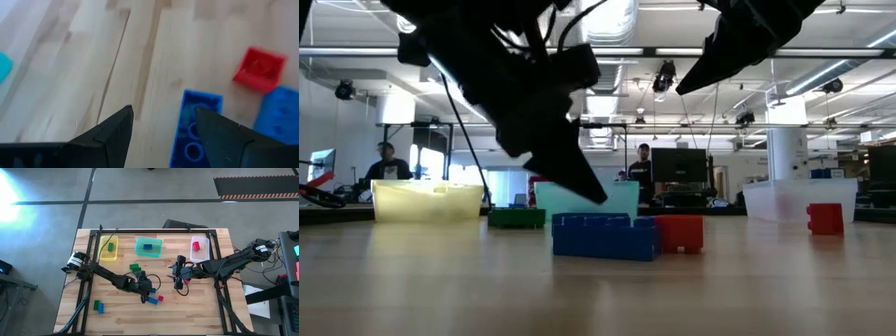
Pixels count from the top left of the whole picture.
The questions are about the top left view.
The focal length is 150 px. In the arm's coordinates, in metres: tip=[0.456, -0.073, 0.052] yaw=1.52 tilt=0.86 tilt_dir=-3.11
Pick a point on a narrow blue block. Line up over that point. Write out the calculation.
Narrow blue block: pixel (194, 135)
Spot straight below the gripper: (166, 125)
Error right in the image ≈ 0.022 m
Error up in the image ≈ -0.014 m
Image right, in the arm's axes = (cos(yaw), sin(yaw)) = (cos(1.52), sin(1.52)) = (0.051, 0.999)
Image up, in the arm's axes = (-sin(yaw), cos(yaw)) = (-0.999, 0.051)
Move = error right × image right + error up × image up = 0.022 × (0.051, 0.999) + (-0.014) × (-0.999, 0.051) = (0.015, 0.021) m
Goal = tip + move = (0.456, -0.073) + (0.015, 0.021) = (0.471, -0.052) m
Distance to move = √(0.015² + 0.021²) = 0.026 m
Lined up already (within 0.02 m)? 0.026 ≥ 0.02, so no
